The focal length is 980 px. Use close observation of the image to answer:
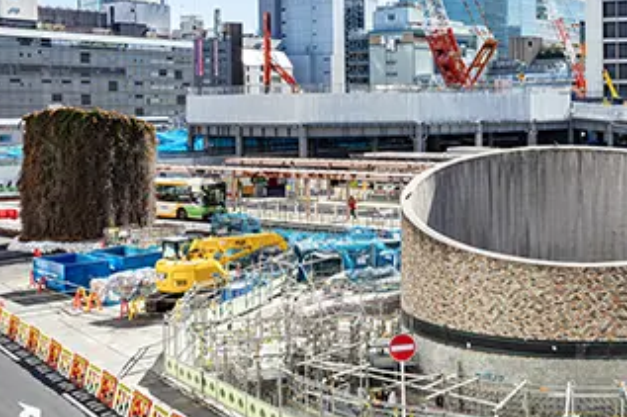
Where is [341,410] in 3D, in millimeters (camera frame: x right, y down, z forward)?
(746, 5105, 25520)

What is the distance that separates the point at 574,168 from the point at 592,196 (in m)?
1.10

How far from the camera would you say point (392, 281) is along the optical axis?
133 ft

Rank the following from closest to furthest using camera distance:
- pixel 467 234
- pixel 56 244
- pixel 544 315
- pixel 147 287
pixel 544 315
pixel 467 234
pixel 147 287
pixel 56 244

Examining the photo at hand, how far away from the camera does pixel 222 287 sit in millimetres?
39774

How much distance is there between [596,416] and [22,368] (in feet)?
61.2

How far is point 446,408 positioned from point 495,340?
2.65 meters

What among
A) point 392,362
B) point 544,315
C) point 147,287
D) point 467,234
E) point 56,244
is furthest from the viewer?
point 56,244

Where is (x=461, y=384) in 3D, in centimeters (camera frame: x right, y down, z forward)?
(331, 389, 2195)

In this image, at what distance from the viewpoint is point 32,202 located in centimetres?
6211

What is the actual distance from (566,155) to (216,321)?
1282 cm

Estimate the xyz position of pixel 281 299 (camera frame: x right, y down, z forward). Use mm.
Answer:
(-1188, 3545, 39337)

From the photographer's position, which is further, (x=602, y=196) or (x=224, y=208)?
(x=224, y=208)

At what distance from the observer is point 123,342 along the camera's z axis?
36141 millimetres

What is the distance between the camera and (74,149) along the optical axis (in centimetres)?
6170

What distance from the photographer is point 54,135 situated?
61.6m

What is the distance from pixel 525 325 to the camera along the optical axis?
76.3ft

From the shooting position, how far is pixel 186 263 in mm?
41654

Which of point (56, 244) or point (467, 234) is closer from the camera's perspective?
point (467, 234)

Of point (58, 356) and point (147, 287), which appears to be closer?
point (58, 356)

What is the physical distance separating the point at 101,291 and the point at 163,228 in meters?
21.9

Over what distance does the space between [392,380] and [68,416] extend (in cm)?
862

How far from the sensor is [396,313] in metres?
35.0
